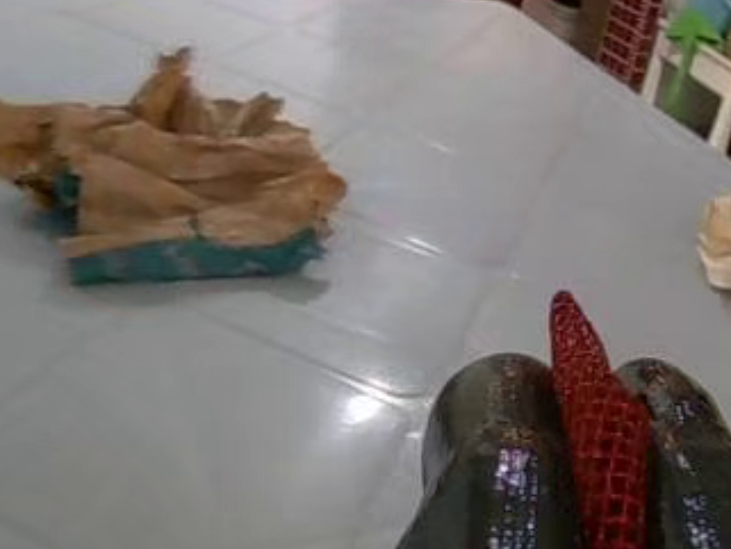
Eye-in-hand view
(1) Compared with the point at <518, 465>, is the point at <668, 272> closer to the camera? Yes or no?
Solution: no
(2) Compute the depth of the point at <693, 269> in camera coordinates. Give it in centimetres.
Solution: 43.7
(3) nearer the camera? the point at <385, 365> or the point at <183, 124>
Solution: point at <385, 365>
